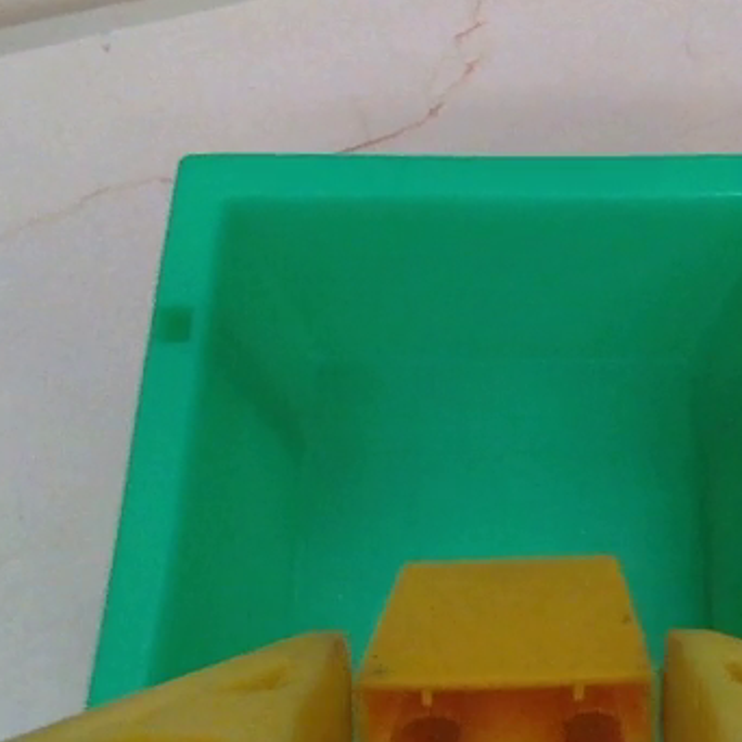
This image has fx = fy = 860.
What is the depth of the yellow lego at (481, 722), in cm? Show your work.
True size ≈ 2.8 cm
Edge pixels: (368, 725), (652, 718)
Apparent size = √((652 - 368)² + (725 - 718)²) = 284 px
Depth = focal length · true size / apparent size = 860 · 2.8 / 284 = 8.5 cm
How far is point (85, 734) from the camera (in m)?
0.069
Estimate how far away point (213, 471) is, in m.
0.148
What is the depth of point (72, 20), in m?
0.273
